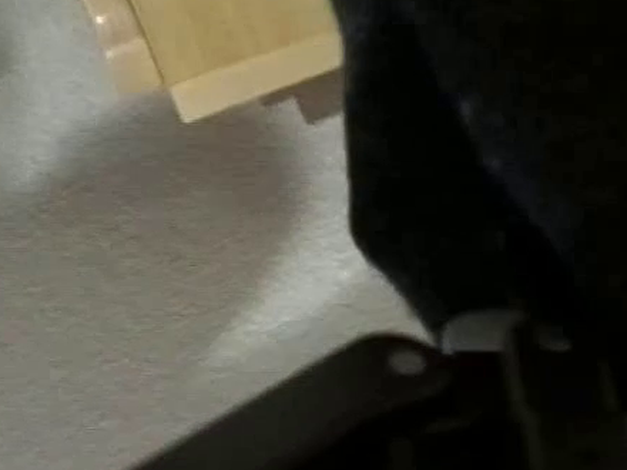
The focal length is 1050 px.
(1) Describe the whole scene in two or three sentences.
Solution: A blurry view shows a pale, textured surface that looks like carpet, with soft shadows across it. A light wooden object, possibly furniture, is at the top, and a large black shape that looks like fabric fills much of the right side. Dark parts, likely belonging to the gripper, are at the bottom.
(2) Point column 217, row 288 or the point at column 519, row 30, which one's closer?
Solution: the point at column 519, row 30
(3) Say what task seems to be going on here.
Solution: The task isn't clear, but the gripper may be handling or moving close to a piece of dark fabric.
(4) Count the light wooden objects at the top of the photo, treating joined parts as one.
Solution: There appears to be one light wooden object.
